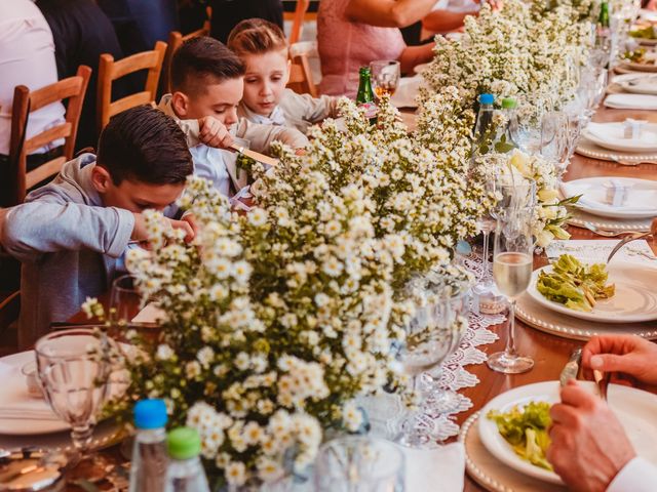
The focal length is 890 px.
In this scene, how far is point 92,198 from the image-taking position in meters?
2.07

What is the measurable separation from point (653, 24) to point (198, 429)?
4688mm

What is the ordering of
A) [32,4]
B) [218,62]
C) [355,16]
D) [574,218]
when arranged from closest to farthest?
1. [574,218]
2. [218,62]
3. [32,4]
4. [355,16]

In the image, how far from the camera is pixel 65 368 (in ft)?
3.64

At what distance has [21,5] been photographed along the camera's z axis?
11.0 ft

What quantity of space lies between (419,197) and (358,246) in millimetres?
342

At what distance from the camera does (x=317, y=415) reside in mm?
1019

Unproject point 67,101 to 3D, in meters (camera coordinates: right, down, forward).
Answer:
(-1.19, -0.66, 4.08)

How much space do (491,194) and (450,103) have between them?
1.60ft

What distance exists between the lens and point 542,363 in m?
1.51

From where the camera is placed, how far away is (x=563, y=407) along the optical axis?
1191 millimetres

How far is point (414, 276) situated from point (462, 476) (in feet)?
0.96

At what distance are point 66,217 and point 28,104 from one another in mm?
1086

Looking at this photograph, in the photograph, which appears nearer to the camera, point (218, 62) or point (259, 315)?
point (259, 315)

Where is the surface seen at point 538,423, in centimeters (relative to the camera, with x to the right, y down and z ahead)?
(30, 25, 126)

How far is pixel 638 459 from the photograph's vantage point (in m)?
1.16

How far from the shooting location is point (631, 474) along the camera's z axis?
45.3 inches

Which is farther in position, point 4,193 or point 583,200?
point 4,193

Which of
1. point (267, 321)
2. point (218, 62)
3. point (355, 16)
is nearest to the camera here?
point (267, 321)

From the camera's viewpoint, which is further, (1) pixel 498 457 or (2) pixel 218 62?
(2) pixel 218 62

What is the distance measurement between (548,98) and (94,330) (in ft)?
5.55

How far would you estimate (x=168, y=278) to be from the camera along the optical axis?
41.4 inches

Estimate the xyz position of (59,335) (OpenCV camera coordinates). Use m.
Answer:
(-0.36, 0.12, 1.18)
